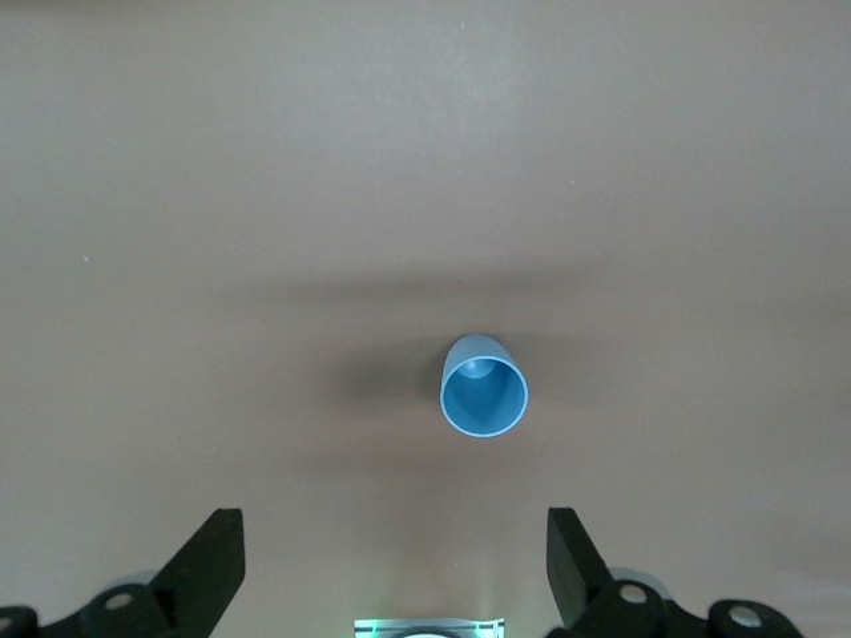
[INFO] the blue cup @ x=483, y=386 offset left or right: 7 centimetres right.
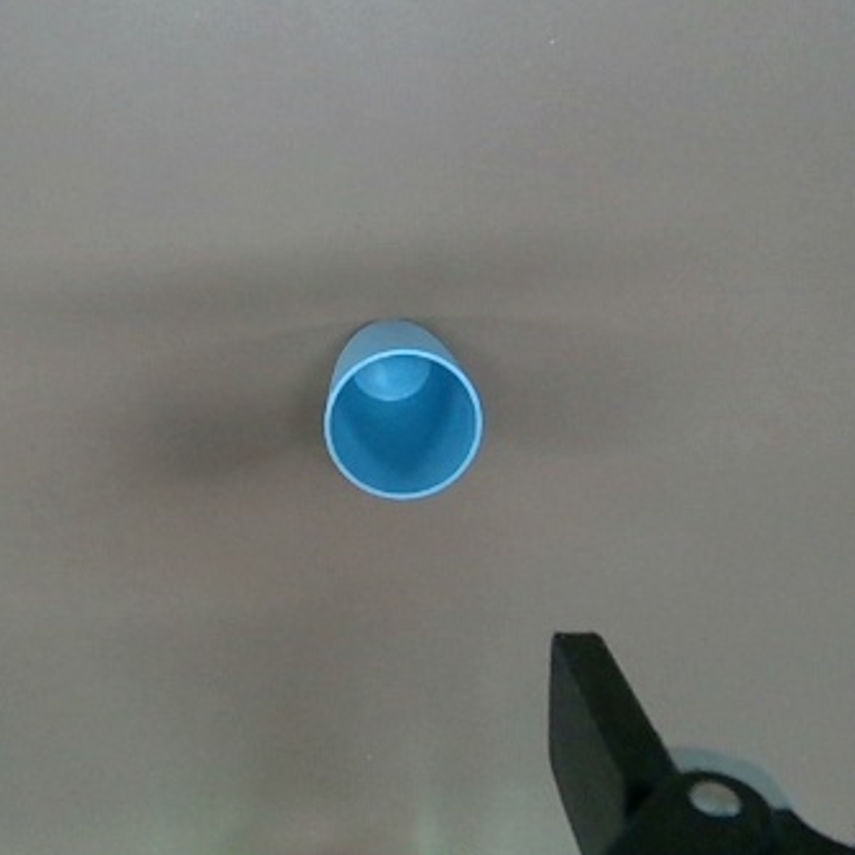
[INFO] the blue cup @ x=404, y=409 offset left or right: 6 centimetres right.
